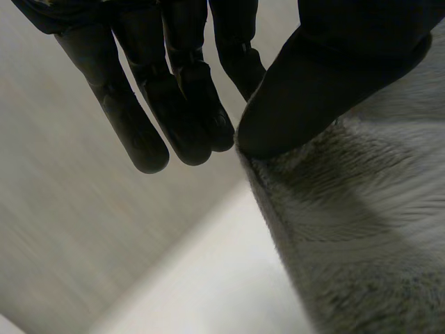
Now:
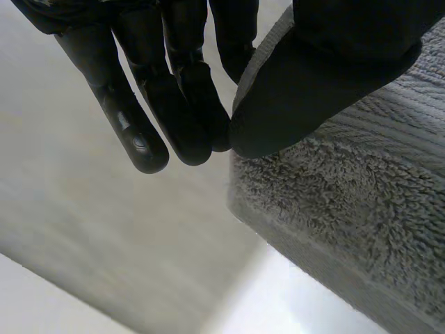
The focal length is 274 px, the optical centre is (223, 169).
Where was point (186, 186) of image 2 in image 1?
[117, 164]
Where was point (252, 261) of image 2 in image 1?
[172, 260]
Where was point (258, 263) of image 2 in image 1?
[177, 261]
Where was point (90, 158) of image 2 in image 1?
[11, 107]
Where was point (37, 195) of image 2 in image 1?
out of view
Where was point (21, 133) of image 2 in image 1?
out of view
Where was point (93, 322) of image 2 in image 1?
out of view
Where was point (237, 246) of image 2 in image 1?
[159, 242]
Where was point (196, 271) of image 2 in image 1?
[107, 261]
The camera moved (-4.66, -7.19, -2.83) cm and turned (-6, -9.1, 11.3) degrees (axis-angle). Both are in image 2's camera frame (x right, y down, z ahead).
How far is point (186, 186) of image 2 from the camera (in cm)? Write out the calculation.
In image 1: (117, 164)
Lens distortion: small
Without the rotation = (117, 164) rotated by (6, 9.1, -11.3) degrees = (162, 152)
Disparity in y = 152 - 186 = -34 px
Pixels from centre = 152 - 169 = -17 px
Depth = (focal length × move down - pixels from centre × move ahead) / disparity = (274 × (-7.19) - (-17) × (-2.83)) / (-34) = (-1970.06 - 48.11) / (-34) = -2018.17 / (-34) = 59.4 cm
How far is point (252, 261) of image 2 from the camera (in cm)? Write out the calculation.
In image 1: (172, 260)
Lens distortion: small
Without the rotation = (172, 260) rotated by (6, 9.1, -11.3) degrees = (232, 232)
Disparity in y = 232 - 261 = -29 px
Pixels from centre = 232 - 169 = 63 px
Depth = (focal length × move down - pixels from centre × move ahead) / disparity = (274 × (-7.19) - 63 × (-2.83)) / (-29) = (-1970.06 - (-178.29)) / (-29) = -1791.77 / (-29) = 61.8 cm
